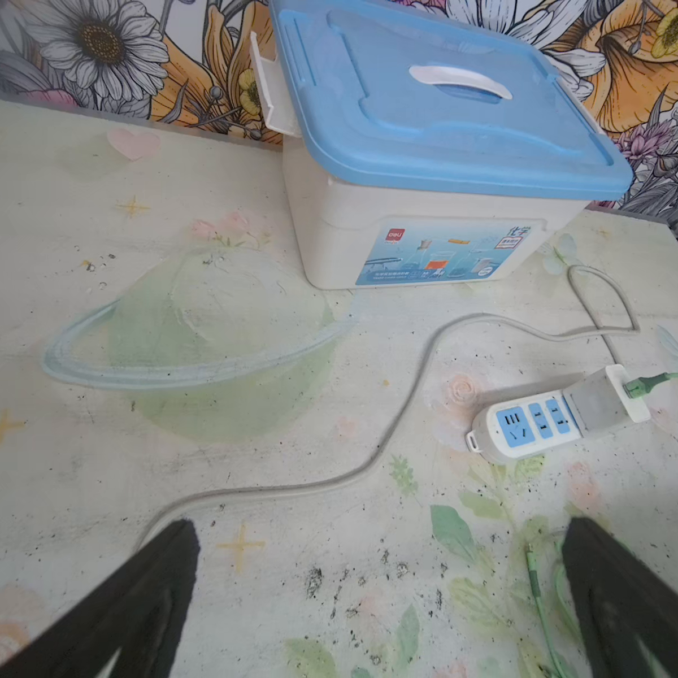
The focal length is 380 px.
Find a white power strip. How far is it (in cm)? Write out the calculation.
Location: (519, 427)
Opposite edges: (468, 446), (626, 393)
Span in the image = sqrt((626 - 468)^2 + (446 - 393)^2) = 167 px
Real span ≈ 15.8 cm
Distance = focal length * real span / span in the image = 380 * 15.8 / 167 = 36.0 cm
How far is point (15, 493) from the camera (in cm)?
25.0
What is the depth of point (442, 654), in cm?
28.2
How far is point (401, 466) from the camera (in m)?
0.34
